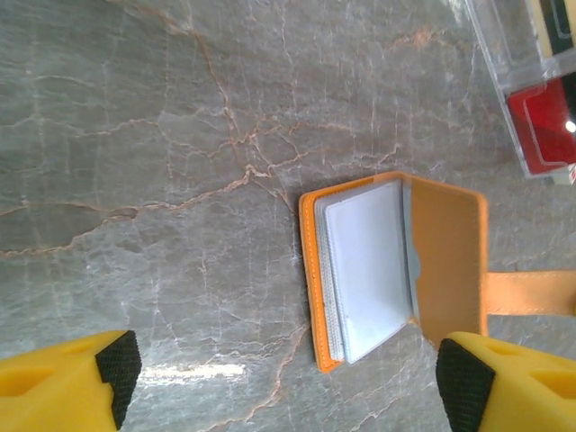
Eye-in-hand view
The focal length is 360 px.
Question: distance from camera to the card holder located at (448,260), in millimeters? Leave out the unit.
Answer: 182

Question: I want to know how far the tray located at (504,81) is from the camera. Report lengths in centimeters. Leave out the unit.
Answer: 28.2

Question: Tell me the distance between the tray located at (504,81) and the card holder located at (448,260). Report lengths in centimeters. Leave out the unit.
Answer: 19.0

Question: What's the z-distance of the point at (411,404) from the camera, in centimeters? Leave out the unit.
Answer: 26.5

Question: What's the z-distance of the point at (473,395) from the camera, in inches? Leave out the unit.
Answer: 3.0

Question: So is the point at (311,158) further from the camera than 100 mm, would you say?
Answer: yep

